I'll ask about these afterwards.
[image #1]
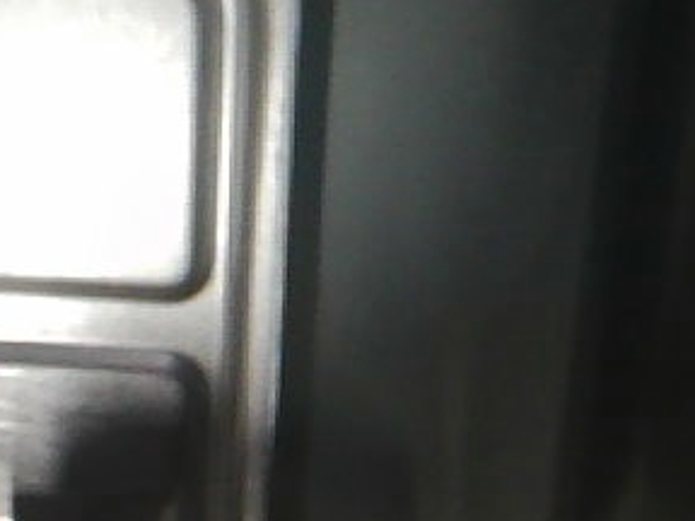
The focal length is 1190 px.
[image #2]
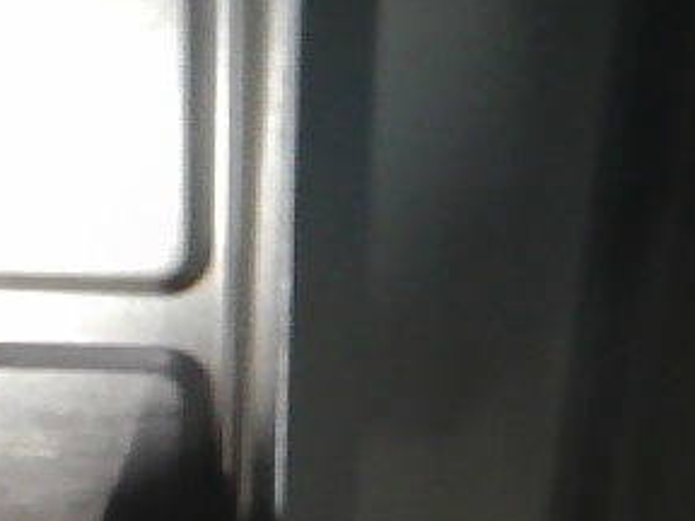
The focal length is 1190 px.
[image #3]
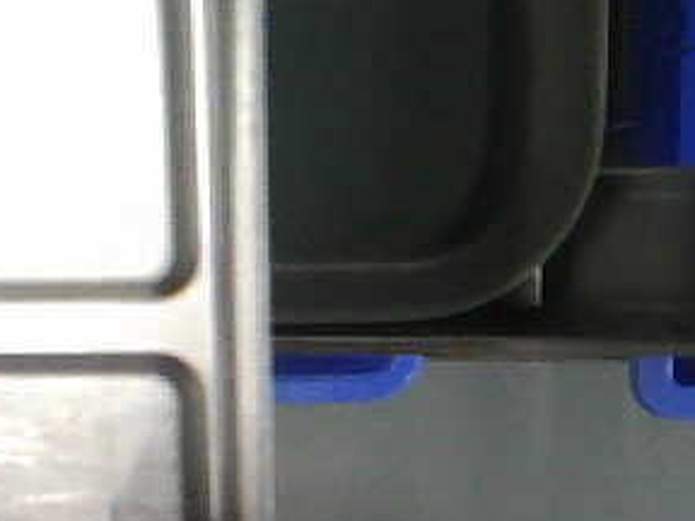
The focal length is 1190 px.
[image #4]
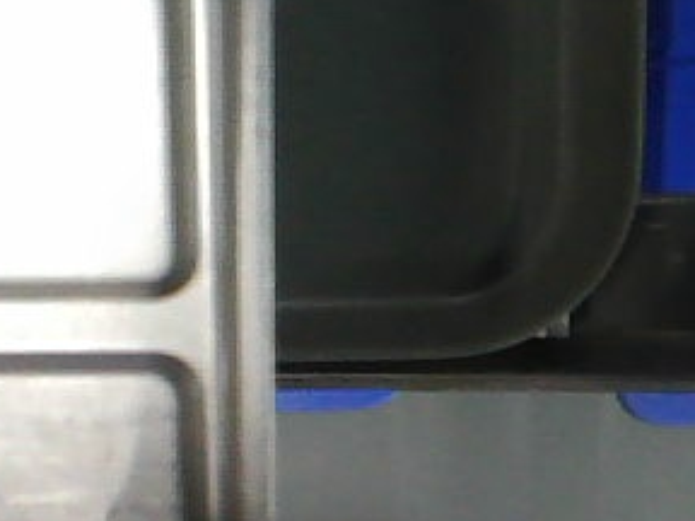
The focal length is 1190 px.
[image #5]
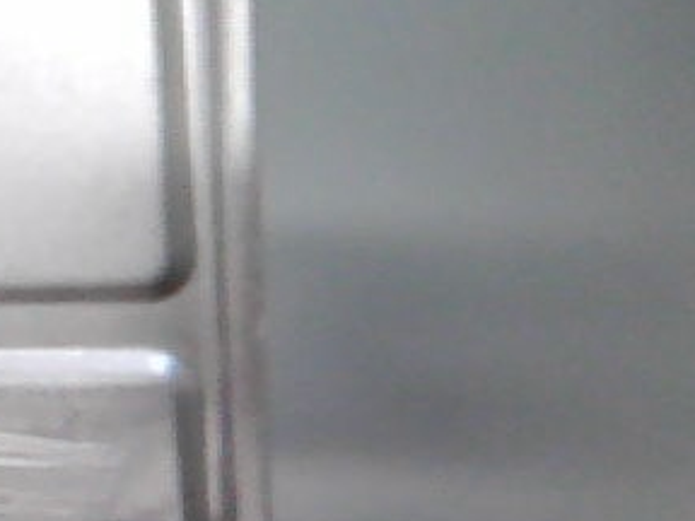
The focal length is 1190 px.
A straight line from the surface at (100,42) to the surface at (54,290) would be 1 inch long.
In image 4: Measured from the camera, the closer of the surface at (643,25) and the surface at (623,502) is the surface at (643,25).
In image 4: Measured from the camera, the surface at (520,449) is 40 inches away.
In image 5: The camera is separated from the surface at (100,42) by 5 inches.
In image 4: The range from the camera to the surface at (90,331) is 6 inches.
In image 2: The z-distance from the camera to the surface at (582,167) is 5 inches.
